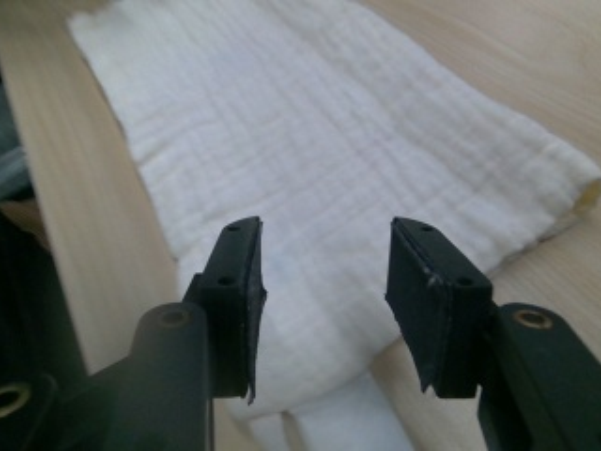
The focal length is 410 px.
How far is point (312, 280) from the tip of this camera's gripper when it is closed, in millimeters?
41

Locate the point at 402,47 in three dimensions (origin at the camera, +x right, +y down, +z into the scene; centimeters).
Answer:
(5.2, -9.0, 20.7)

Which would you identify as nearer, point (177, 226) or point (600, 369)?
point (600, 369)

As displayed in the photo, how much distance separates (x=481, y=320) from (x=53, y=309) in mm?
244

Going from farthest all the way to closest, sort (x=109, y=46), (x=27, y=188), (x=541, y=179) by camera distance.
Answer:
(x=27, y=188), (x=109, y=46), (x=541, y=179)

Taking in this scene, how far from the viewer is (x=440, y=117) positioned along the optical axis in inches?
7.09

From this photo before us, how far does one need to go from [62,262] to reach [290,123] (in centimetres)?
12.0

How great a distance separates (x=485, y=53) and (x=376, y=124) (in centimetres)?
6.6

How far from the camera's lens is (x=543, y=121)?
0.170m

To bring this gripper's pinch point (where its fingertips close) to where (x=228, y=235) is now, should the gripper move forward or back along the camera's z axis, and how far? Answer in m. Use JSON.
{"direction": "back", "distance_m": 0.020}

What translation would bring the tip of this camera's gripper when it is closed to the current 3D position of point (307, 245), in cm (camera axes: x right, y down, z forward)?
(-0.4, 0.1, 4.7)

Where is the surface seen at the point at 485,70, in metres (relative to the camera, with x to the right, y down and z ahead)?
(0.085, -0.072, 0.189)

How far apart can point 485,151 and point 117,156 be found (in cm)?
17.2

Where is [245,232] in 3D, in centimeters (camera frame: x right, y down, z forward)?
(-1.3, 0.1, 9.4)

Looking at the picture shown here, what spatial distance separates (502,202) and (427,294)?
3.77 inches

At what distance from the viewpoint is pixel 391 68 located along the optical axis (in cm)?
20.1

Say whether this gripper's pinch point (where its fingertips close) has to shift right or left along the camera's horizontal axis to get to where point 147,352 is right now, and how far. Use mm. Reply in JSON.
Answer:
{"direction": "left", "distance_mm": 29}

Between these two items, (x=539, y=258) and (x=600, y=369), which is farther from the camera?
(x=539, y=258)

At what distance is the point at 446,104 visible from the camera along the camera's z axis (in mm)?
183

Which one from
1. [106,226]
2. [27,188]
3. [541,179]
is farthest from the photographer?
[27,188]

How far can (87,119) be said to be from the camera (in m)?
0.225

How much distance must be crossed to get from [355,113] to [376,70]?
30 mm

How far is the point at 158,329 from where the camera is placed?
65mm

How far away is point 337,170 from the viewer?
0.176 m

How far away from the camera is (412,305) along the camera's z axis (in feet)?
0.276

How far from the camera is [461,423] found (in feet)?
0.394

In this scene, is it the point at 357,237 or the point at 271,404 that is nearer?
the point at 271,404
